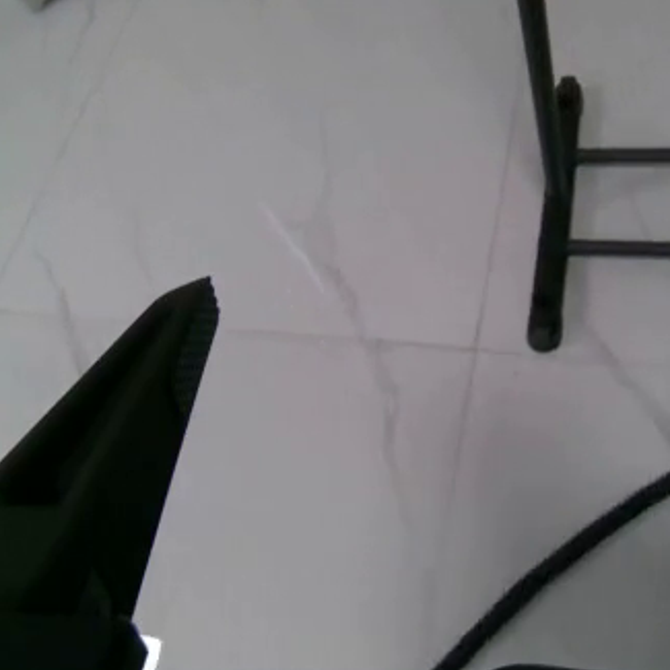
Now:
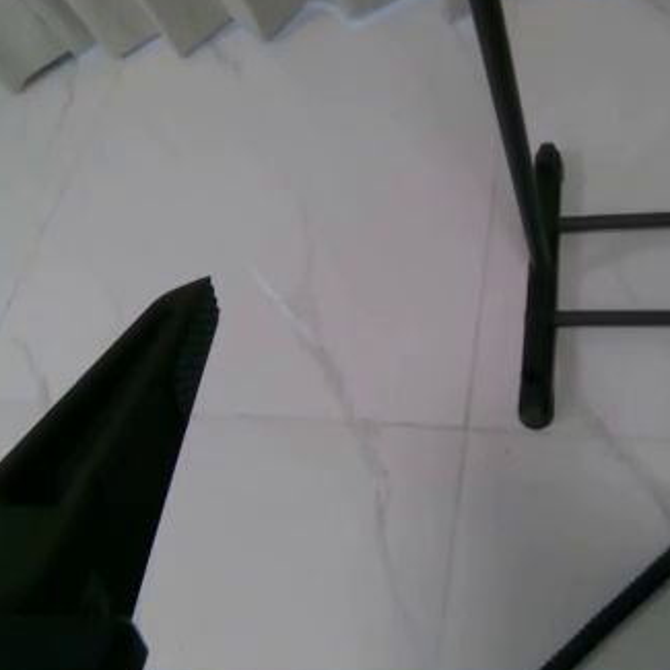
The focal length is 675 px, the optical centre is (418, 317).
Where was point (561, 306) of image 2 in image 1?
[574, 235]
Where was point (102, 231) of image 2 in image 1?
[121, 152]
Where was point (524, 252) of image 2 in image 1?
[541, 182]
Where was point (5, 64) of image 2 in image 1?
out of view
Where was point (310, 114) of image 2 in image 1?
[331, 41]
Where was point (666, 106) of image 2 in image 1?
out of view
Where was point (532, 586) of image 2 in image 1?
[533, 499]
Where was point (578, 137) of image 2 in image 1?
[600, 70]
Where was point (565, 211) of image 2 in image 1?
[583, 143]
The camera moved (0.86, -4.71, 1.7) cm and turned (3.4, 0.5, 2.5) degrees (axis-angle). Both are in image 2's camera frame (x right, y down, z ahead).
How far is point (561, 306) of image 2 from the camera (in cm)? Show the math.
Same point in image 1: (574, 235)
Lens distortion: small
With the camera's turn undone = (574, 235) rotated by (-3.4, -0.5, -2.5) degrees = (564, 269)
Disparity in y = 269 − 306 = -37 px
Pixels from centre = 269 − 317 = -48 px
Depth = (focal length × move down − pixels from centre × move ahead) ÷ disparity = (675 × (-4.71) − (-48) × 1.7) ÷ (-37) = (-3179.25 − (-81.6)) ÷ (-37) = -3097.65 ÷ (-37) = 83.7 cm
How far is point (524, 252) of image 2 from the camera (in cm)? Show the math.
Same point in image 1: (541, 182)
Lens distortion: small
With the camera's turn undone = (541, 182) rotated by (-3.4, -0.5, -2.5) degrees = (529, 218)
Disparity in y = 218 − 252 = -34 px
Pixels from centre = 218 − 317 = -99 px
Depth = (focal length × move down − pixels from centre × move ahead) ÷ disparity = (675 × (-4.71) − (-99) × 1.7) ÷ (-34) = (-3179.25 − (-168.3)) ÷ (-34) = -3010.95 ÷ (-34) = 88.6 cm
